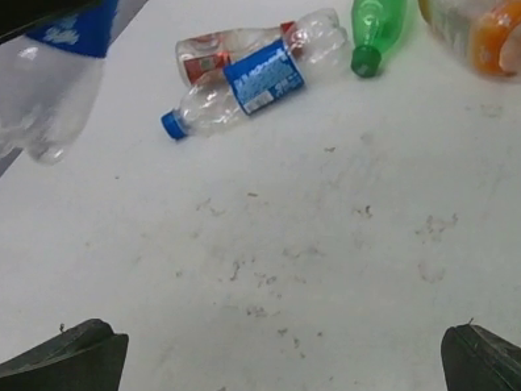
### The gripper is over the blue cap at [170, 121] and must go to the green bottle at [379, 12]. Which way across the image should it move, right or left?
right

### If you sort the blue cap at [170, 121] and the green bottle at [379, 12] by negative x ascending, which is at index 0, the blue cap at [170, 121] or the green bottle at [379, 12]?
the green bottle

